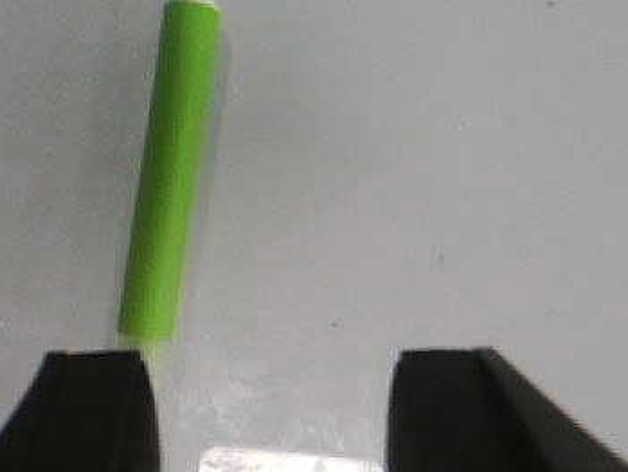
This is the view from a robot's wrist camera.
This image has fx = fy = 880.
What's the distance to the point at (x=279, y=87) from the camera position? 25.5 cm
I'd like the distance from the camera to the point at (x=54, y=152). 24.4 cm
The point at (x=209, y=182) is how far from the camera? 25.2 cm
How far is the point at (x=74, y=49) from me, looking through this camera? 24.4 cm
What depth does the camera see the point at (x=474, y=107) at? 26.5 cm
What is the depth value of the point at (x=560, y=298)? 27.0 cm
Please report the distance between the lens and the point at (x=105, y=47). 24.6 cm
